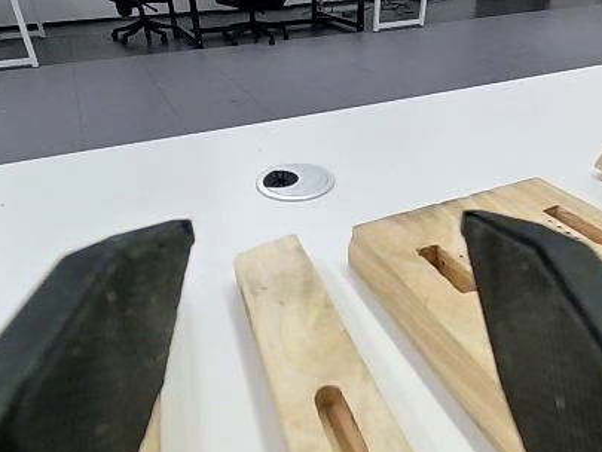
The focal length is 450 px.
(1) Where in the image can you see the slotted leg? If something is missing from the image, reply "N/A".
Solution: column 324, row 424
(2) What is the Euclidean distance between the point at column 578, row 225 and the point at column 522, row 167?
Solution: About 128 mm
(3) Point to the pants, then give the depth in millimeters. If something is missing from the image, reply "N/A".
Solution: N/A
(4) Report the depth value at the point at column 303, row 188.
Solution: About 341 mm
